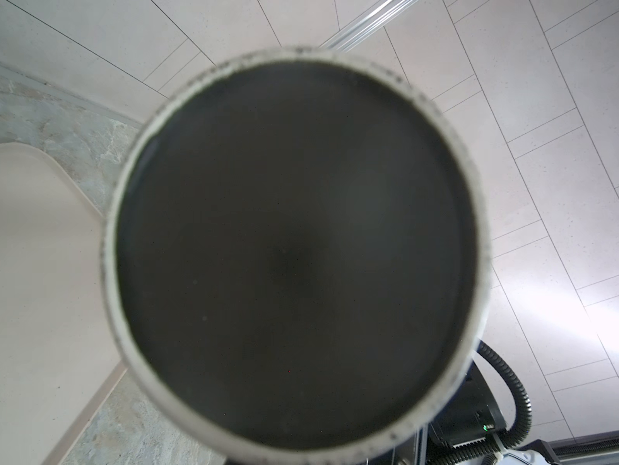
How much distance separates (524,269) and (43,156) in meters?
0.91

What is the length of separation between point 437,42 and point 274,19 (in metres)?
0.38

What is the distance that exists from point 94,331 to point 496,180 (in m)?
0.80

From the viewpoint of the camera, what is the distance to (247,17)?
494mm

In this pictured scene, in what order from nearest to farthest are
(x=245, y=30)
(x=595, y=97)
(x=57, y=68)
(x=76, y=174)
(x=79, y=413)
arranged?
(x=79, y=413) → (x=76, y=174) → (x=57, y=68) → (x=245, y=30) → (x=595, y=97)

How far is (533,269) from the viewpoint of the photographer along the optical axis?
622mm

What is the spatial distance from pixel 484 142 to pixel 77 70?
0.81 meters

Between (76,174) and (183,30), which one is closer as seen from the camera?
(76,174)

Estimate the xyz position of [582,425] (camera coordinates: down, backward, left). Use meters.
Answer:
(0.407, -0.609, -0.617)

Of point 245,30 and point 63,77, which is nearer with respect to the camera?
point 63,77

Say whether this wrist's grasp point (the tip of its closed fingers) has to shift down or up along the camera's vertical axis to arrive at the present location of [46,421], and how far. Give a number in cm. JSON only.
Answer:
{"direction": "down", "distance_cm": 11.2}

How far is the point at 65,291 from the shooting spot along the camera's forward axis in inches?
11.07

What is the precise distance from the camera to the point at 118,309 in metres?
0.06

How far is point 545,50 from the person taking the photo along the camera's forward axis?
1.977ft

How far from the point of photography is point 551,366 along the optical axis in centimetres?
61.9

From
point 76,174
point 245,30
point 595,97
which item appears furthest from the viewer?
point 595,97

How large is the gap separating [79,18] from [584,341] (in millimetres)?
1085

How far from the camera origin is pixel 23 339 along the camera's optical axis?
0.23 meters

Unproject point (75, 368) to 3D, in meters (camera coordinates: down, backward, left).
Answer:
(0.139, -0.257, 0.257)

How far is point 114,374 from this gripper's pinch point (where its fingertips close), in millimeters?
322

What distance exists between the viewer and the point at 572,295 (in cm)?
60.8

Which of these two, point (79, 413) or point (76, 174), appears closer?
point (79, 413)

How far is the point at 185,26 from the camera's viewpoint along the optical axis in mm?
448

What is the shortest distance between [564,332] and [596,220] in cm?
23.5

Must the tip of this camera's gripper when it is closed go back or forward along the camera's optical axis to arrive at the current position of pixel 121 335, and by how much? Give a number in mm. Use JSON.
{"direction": "back", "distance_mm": 31}

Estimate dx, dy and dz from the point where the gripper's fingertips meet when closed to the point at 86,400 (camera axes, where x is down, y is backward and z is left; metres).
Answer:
(0.114, -0.164, 0.235)

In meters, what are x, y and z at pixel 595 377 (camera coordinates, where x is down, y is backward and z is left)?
(0.299, -0.602, -0.629)
